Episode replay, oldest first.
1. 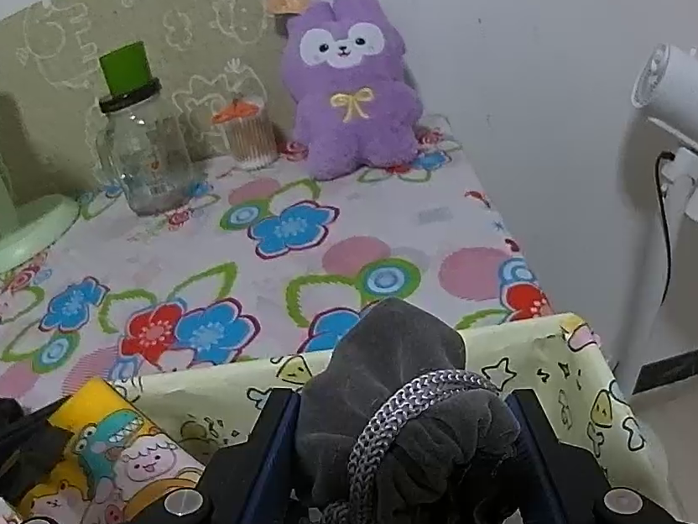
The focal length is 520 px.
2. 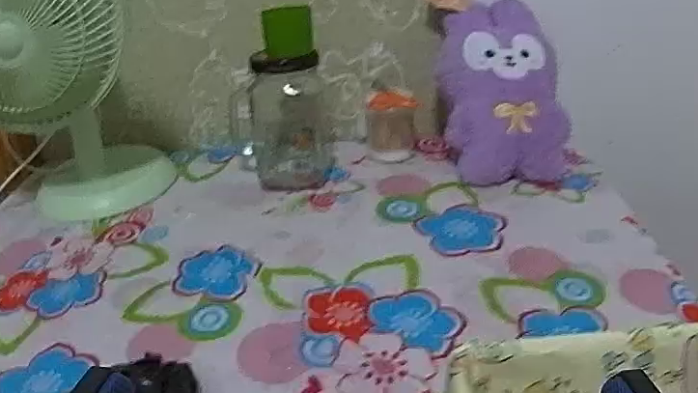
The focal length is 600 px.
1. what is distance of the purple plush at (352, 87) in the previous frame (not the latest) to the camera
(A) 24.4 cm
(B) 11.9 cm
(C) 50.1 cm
(C) 50.1 cm
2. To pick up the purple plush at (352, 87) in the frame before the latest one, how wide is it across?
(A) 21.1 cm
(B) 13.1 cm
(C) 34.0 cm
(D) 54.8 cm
(B) 13.1 cm
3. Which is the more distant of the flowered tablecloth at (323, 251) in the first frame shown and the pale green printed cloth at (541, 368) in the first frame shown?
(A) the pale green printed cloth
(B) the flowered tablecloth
(B) the flowered tablecloth
